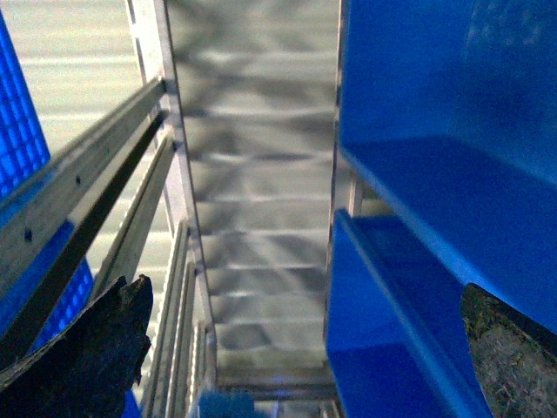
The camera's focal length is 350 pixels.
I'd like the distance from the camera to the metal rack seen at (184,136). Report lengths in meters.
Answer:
Roughly 1.157 m.
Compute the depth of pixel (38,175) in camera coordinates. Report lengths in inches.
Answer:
Approximately 13.6 in.
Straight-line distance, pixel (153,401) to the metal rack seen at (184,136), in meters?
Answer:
Straight line: 0.797 m.
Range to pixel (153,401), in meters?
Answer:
Around 0.659 m.
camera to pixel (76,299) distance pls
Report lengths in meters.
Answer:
I'd say 0.441 m.
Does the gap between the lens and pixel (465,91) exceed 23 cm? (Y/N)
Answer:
Y.
